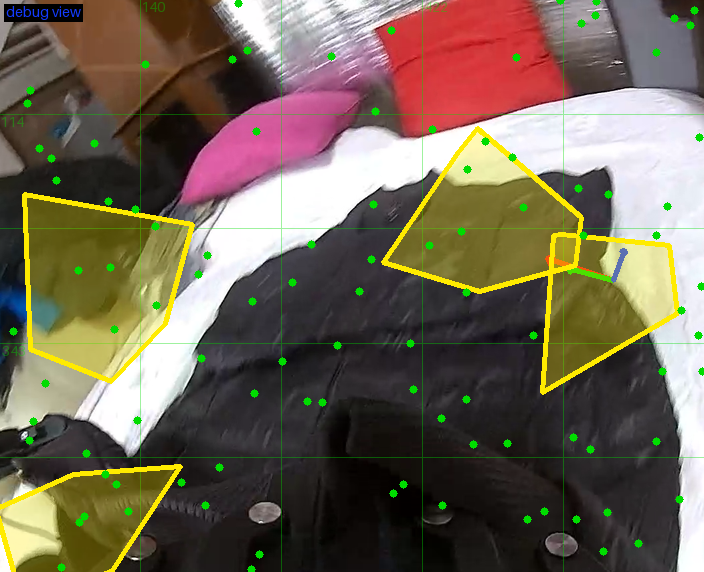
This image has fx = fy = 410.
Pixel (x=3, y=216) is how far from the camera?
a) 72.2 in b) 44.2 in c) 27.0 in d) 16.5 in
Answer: c
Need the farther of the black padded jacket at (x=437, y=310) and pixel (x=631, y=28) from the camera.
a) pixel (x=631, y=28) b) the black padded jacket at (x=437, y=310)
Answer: a
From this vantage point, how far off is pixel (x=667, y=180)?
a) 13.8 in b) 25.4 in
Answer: a
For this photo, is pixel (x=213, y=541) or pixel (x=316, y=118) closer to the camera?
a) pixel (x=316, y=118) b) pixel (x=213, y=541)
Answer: b
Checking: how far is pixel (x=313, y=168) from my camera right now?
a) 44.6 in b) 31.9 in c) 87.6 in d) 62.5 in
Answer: b
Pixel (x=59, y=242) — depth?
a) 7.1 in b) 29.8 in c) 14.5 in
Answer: b
